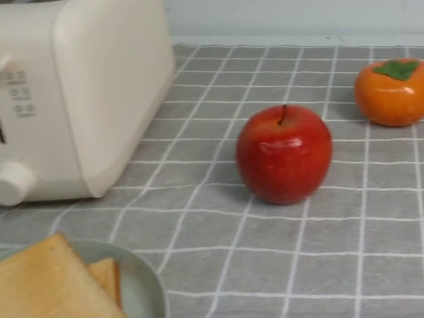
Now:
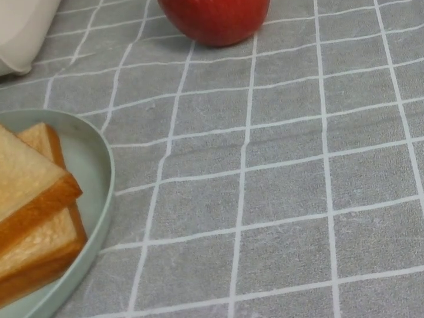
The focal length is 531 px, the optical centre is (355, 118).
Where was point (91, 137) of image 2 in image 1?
[150, 280]
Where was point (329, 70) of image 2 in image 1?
[369, 249]
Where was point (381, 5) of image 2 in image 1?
[423, 189]
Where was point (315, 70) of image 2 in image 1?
[356, 246]
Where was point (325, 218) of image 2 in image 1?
out of view
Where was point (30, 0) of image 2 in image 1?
[123, 136]
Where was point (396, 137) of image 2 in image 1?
out of view
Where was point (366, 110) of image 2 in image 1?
[398, 299]
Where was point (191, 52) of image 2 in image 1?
[249, 205]
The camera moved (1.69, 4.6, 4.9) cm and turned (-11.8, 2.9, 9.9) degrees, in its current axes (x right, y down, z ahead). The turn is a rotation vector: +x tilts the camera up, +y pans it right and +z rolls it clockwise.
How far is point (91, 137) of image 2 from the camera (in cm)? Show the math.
In image 1: (150, 280)
Lens distortion: small
With the camera's turn undone = (150, 280) rotated by (11.8, -2.9, -9.9) degrees = (150, 202)
Shift in y = 202 − 137 = 65 px
Pixels from centre = 202 − 118 = 84 px
Depth = (focal length × move down − pixels from centre × move ahead) / shift = (531 × 4.6 − 84 × 4.9) / 65 = (2442.6 − 411.6) / 65 = 2031 / 65 = 31.2 cm
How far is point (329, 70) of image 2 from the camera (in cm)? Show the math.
In image 1: (369, 249)
Lens distortion: small
With the camera's turn undone = (369, 249) rotated by (11.8, -2.9, -9.9) degrees = (355, 136)
Shift in y = 136 − 70 = 66 px
Pixels from centre = 136 − 118 = 18 px
Depth = (focal length × move down − pixels from centre × move ahead) / shift = (531 × 4.6 − 18 × 4.9) / 66 = (2442.6 − 88.2) / 66 = 2354.4 / 66 = 35.7 cm
